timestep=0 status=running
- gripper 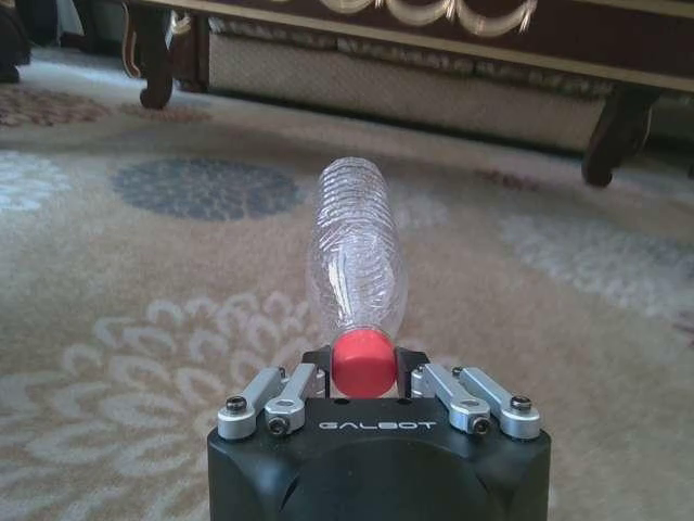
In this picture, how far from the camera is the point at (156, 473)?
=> 303 mm
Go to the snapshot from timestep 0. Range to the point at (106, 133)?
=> 1082 mm
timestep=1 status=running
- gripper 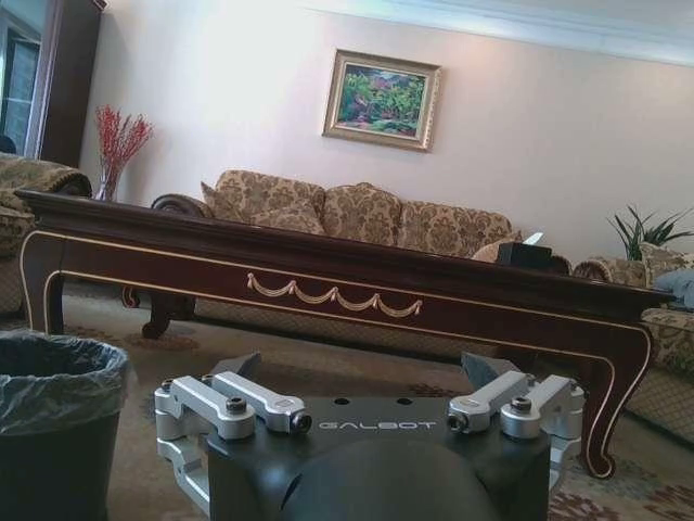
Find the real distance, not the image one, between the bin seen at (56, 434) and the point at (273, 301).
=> 640 mm
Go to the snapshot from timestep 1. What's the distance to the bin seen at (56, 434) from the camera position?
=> 488 mm
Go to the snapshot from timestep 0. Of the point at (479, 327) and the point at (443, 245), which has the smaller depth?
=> The point at (479, 327)
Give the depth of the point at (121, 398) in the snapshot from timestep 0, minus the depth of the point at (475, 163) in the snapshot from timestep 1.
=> -2804 mm
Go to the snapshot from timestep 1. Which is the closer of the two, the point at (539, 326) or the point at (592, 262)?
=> The point at (539, 326)
